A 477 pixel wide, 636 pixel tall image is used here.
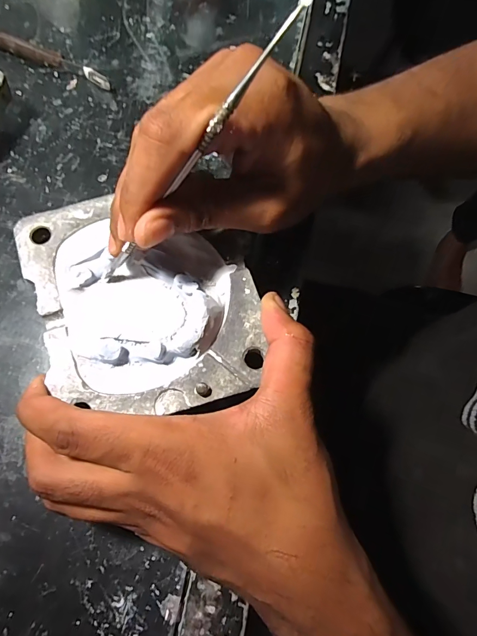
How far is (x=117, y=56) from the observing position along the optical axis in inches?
11.92

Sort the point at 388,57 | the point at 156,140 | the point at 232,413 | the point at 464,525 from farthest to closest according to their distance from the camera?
the point at 388,57 → the point at 464,525 → the point at 232,413 → the point at 156,140

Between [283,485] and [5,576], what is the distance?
0.519 ft

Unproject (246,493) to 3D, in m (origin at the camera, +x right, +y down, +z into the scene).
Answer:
(0.003, 0.069, 0.137)

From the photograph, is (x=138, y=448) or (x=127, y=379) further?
(x=127, y=379)

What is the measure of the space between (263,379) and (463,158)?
0.22m

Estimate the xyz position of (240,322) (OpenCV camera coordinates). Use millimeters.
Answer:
(0, 3, 182)

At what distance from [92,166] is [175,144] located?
0.16m

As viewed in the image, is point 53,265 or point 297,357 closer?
point 297,357

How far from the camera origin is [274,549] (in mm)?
134

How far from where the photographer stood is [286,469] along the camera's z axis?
0.15 metres

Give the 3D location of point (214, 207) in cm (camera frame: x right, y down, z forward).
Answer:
(-1.2, -4.9, 16.4)

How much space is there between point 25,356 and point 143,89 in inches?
8.87

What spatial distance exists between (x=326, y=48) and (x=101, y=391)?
0.32 metres

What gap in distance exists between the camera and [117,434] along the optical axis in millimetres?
137

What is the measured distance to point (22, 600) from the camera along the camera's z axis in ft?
0.55

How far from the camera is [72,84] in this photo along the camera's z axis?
0.958ft

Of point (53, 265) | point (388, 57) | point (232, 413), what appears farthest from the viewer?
point (388, 57)

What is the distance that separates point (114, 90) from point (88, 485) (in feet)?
0.96

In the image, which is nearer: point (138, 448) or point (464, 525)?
point (138, 448)

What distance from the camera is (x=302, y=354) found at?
16.5 cm

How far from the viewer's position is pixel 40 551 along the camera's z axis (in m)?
0.18

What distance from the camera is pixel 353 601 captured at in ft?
0.47
